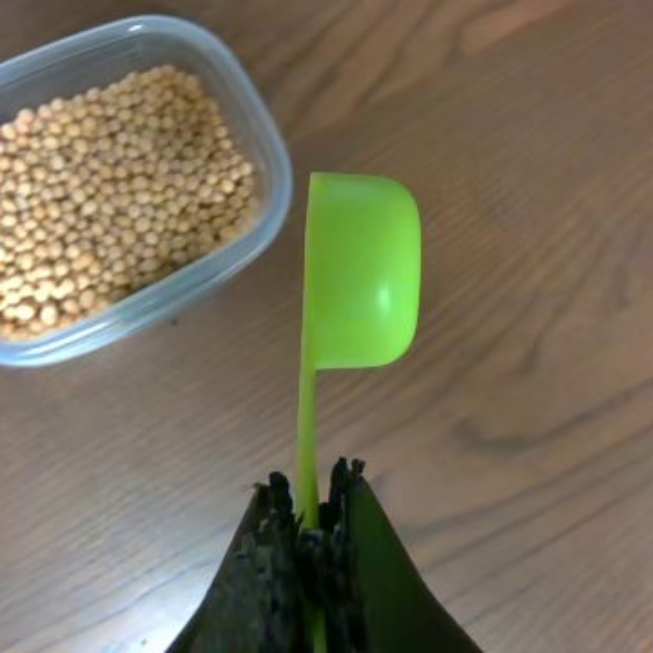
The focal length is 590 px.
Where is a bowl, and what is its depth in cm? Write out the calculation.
Location: (89, 60)
Endpoints: (19, 56), (145, 326)
Size in pixels = √((145 - 19)² + (326 - 56)²) = 298 px
True size ≈ 12.3 cm
Depth = focal length × true size / size in pixels = 590 × 12.3 / 298 = 24.4 cm
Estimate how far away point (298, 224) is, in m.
0.325
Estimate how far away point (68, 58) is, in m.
0.248
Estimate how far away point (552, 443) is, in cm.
33.1
